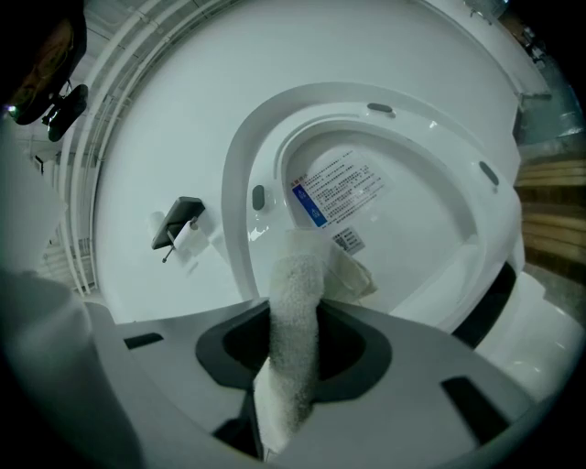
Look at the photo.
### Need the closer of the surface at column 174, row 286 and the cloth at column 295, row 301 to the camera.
The cloth at column 295, row 301 is closer.

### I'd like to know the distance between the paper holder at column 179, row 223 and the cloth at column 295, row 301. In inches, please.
Approximately 22.0 in.

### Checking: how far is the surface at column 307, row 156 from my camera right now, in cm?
That's 22.7 cm.

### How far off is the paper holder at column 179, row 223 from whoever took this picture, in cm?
Depth: 43.3 cm.

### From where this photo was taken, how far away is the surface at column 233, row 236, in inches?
Approximately 7.3 in.

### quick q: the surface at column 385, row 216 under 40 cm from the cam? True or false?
true

